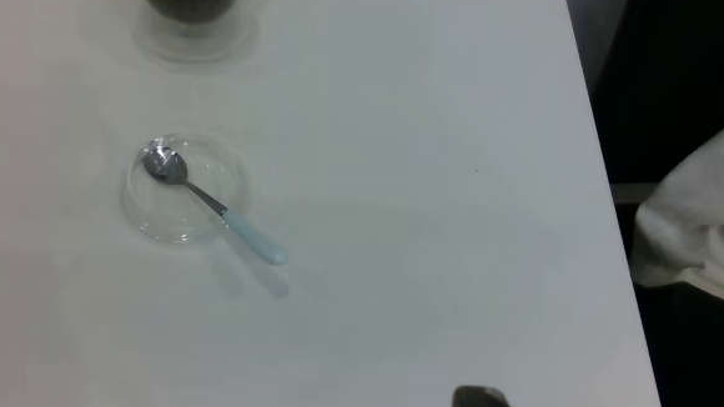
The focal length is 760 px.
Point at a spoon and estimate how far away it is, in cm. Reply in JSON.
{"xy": [162, 162], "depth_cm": 53.5}
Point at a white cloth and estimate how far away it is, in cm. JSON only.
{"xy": [682, 224], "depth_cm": 73.8}
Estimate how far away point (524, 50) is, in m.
0.636
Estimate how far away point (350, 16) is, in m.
0.636
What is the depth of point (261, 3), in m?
0.635
